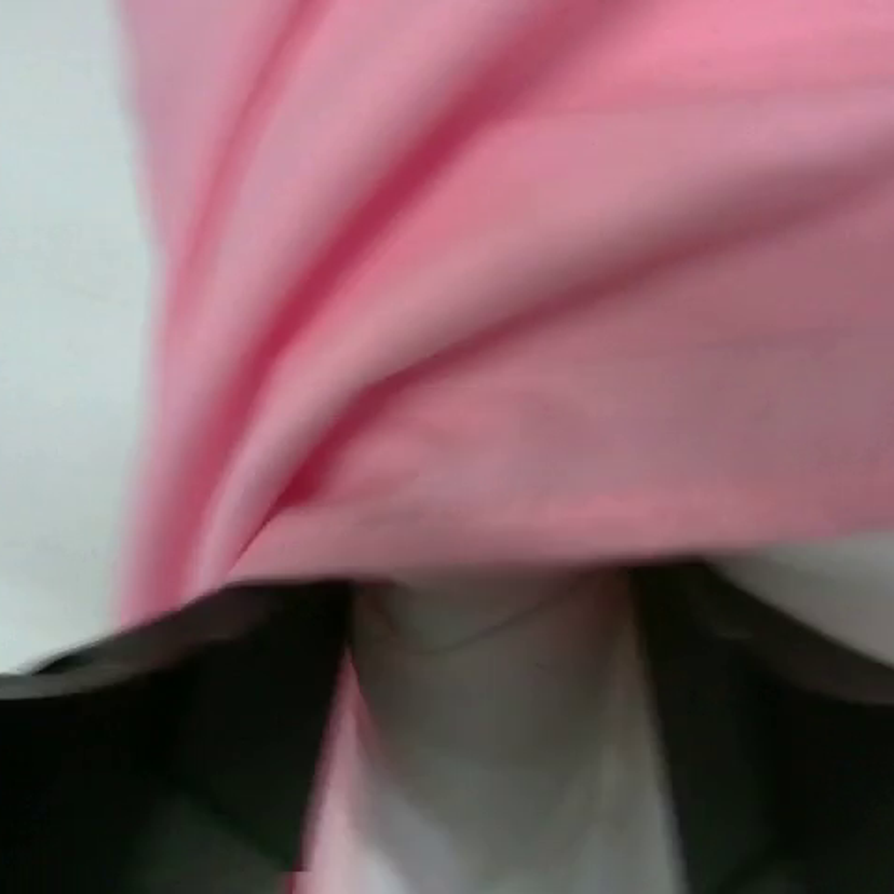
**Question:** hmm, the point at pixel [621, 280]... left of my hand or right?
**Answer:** right

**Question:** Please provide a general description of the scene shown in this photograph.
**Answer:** A piece of pink fabric with several diagonal folds fills much of the view, set against a pale surface. Two dark gripper fingers extend into the lower part of the frame, one on each side. A pale greyish area is visible between them.

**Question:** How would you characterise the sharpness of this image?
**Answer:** Soft and blurry.

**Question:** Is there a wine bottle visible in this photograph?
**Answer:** No, there is not.

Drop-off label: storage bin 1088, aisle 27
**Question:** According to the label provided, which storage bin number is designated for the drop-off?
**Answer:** The designated storage bin is number 1088.

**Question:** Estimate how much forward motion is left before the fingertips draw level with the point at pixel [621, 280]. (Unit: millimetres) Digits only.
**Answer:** 15

